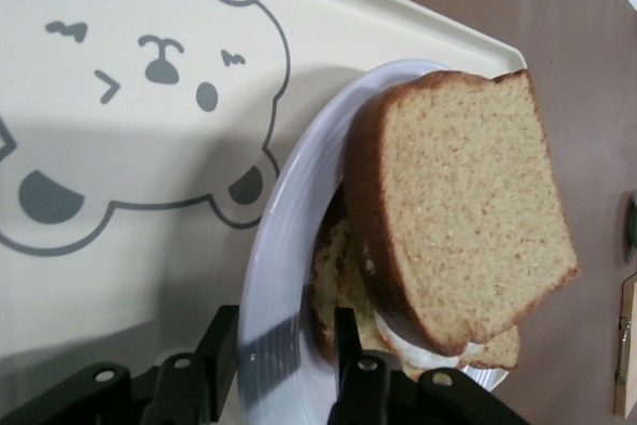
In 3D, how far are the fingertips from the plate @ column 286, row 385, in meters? 0.015 meters.
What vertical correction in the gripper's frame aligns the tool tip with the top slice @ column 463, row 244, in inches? 1.5 inches up.
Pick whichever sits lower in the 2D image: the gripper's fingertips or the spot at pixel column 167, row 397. The spot at pixel column 167, row 397.
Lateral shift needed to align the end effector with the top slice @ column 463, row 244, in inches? 2.8 inches right.
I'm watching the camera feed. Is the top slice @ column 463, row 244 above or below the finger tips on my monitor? Above.
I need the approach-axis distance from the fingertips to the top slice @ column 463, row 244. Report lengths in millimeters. 7 millimeters.
